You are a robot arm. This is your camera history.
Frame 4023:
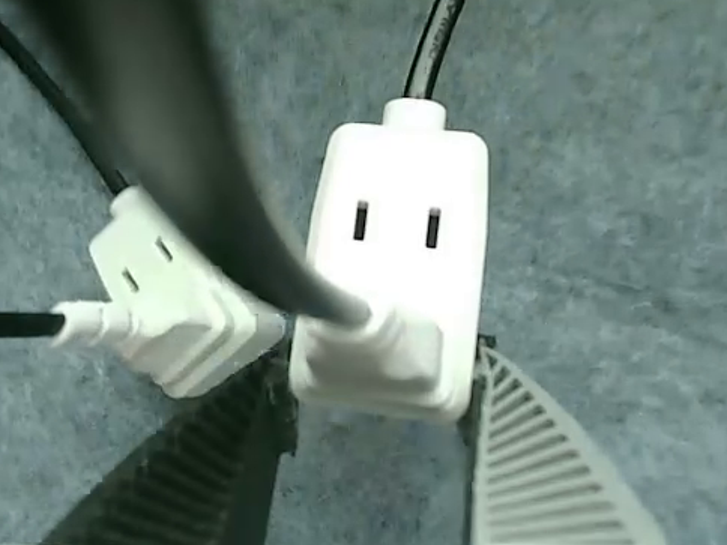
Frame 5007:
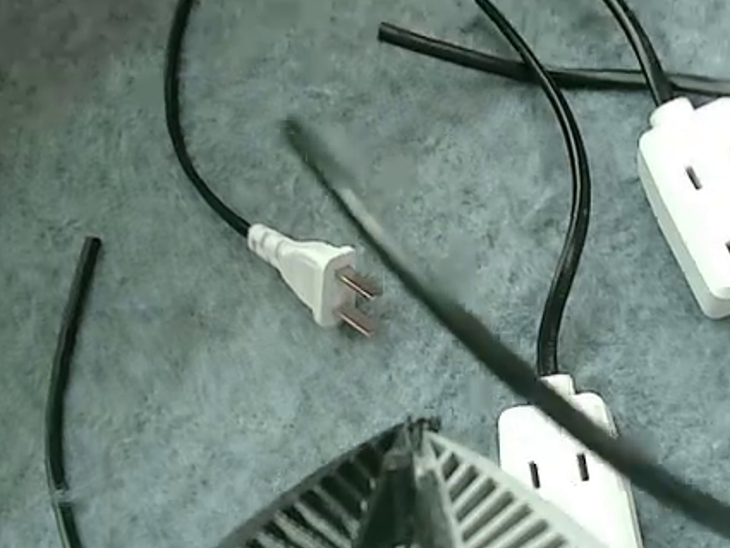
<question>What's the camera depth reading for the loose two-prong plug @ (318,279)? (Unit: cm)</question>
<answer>The loose two-prong plug @ (318,279) lies at roughly 22.6cm from the camera.</answer>
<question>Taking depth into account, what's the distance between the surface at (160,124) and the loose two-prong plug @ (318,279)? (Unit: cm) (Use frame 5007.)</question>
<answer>Taking depth into account, the surface at (160,124) and the loose two-prong plug @ (318,279) are 10.6cm apart.</answer>
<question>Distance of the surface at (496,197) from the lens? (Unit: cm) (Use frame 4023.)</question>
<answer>The distance from the camera to the surface at (496,197) is 15.8cm.</answer>
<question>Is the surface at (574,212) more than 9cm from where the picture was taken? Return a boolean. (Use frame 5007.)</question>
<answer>true</answer>
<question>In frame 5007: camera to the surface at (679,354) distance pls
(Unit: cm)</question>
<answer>The surface at (679,354) lies at roughly 19.7cm from the camera.</answer>
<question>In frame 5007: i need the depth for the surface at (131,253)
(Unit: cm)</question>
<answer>The distance from the camera to the surface at (131,253) is 28.1cm.</answer>
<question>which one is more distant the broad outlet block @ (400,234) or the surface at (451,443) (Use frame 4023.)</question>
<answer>Comparing how far the broad outlet block @ (400,234) and the surface at (451,443) are from the camera, the farther is the surface at (451,443).</answer>
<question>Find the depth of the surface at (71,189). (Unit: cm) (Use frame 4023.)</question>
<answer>The surface at (71,189) appears at a camera distance of 19.2cm.</answer>
